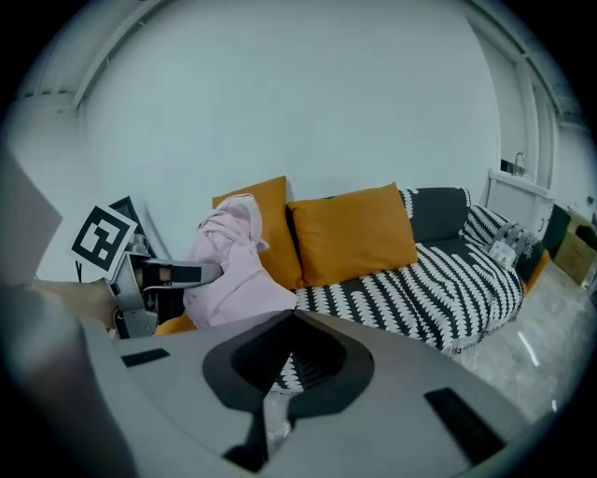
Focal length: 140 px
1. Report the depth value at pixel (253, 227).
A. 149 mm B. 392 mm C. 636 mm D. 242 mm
D
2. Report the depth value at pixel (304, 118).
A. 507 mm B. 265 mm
A
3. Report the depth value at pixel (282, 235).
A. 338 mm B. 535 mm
B
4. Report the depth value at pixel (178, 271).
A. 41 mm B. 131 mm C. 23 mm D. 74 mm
B
